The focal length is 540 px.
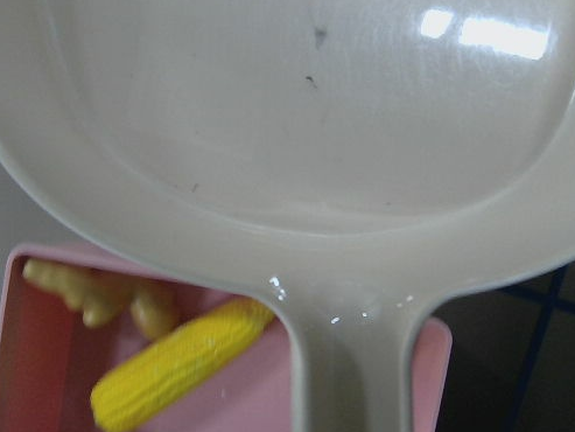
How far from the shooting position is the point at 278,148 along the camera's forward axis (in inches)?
7.19

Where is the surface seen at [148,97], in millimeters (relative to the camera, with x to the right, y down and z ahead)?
(-47, -40, 185)

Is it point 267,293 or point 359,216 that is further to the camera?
point 359,216

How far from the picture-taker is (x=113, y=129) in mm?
181

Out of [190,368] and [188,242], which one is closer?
[188,242]

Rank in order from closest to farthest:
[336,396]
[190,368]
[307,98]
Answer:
[336,396] → [307,98] → [190,368]

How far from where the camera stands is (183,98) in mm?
185

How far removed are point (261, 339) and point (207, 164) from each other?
1.061ft

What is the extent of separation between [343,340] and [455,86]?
0.094 m

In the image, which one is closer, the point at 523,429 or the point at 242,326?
the point at 242,326

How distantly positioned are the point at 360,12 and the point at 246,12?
0.127 feet

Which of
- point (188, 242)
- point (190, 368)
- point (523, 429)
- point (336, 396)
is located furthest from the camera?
point (523, 429)

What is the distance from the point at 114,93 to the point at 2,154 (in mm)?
49

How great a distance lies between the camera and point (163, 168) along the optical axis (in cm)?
18.0

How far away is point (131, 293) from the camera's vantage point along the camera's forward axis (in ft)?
1.508

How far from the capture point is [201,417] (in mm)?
499

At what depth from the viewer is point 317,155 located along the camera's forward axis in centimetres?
18.2

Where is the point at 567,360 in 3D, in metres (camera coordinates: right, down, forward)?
(0.251, 0.130, 0.478)

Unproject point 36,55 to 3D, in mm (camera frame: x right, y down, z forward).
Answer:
(-80, -51, 177)

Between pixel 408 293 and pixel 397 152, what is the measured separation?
2.18 inches

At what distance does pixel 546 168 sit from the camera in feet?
0.570

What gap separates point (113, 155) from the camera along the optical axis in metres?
0.178

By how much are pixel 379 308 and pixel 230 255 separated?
46 mm
